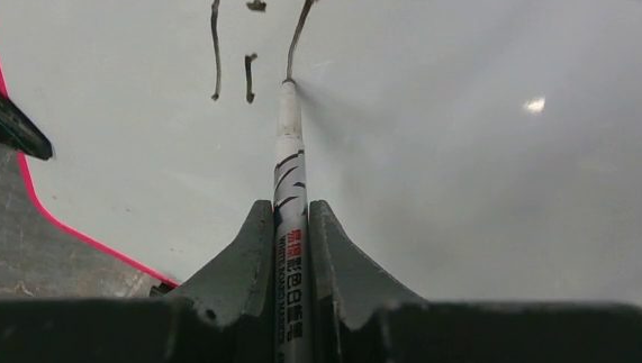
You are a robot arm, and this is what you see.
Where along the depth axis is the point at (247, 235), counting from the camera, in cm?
~10.9 cm

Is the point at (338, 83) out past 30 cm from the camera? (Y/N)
N

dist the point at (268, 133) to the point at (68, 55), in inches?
~4.0 in

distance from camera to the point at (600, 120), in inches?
~5.8 in

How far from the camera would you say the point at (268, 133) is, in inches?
~7.8 in

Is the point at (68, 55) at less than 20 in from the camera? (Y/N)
Y

